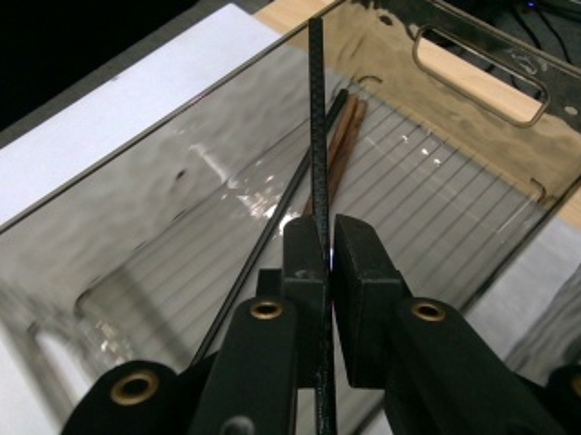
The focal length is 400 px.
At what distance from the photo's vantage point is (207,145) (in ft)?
0.73

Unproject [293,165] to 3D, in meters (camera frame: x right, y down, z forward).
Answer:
(0.002, -0.034, 0.259)

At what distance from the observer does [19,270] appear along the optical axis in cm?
17.9

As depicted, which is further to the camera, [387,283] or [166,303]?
[166,303]

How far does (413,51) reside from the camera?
9.92 inches

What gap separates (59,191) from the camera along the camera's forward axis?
17.2 centimetres

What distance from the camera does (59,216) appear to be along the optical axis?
180 millimetres

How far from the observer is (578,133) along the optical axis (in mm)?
205

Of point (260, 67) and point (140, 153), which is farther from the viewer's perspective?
point (260, 67)

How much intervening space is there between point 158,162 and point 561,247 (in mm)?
227

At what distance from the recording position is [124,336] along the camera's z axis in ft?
0.71

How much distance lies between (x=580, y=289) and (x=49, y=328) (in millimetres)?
243

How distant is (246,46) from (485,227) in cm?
22.6

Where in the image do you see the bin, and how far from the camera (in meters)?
[480,55], 0.218 meters

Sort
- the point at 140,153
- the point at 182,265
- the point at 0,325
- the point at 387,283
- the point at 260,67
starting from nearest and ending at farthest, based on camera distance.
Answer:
the point at 387,283, the point at 0,325, the point at 140,153, the point at 260,67, the point at 182,265

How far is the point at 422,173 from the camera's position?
0.25m

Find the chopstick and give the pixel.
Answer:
[318, 136]

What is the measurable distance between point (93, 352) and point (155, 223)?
0.08 m

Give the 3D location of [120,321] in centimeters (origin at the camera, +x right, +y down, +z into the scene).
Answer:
(-9.6, 5.9, 22.0)
